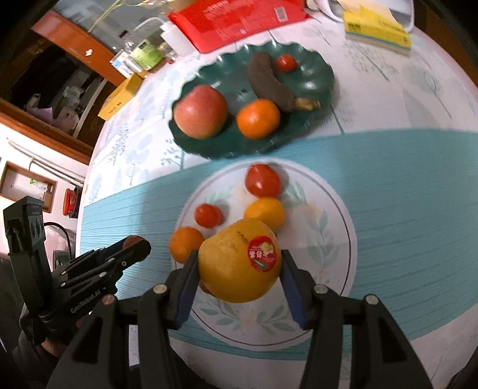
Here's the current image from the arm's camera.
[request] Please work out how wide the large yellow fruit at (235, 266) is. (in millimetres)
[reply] 53mm
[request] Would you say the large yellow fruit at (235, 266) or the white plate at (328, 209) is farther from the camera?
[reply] The white plate
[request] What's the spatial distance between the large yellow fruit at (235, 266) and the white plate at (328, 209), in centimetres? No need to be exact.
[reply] 11cm
